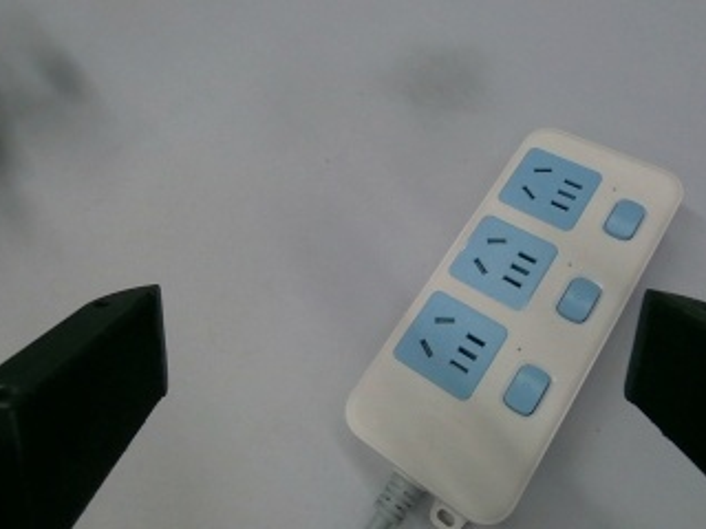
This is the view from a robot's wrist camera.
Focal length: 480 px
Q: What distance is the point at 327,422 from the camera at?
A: 212 mm
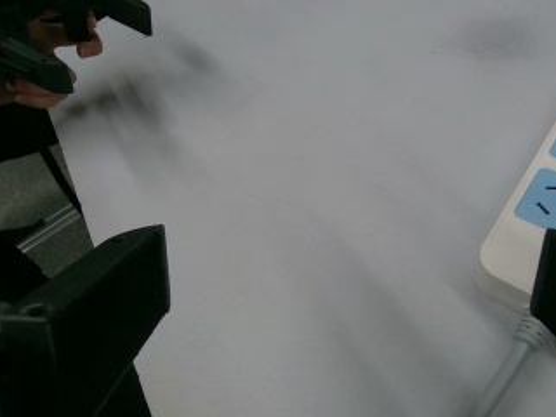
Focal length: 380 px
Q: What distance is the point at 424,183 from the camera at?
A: 232 mm
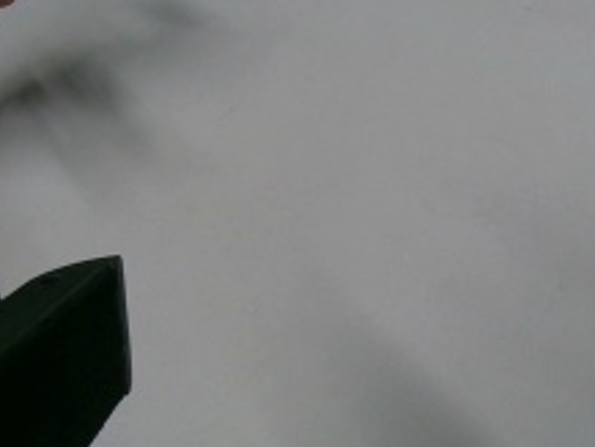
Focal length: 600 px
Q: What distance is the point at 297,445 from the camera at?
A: 175 mm
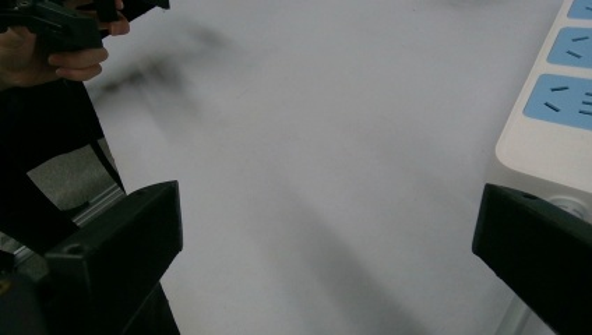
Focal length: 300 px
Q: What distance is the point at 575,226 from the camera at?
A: 66 mm
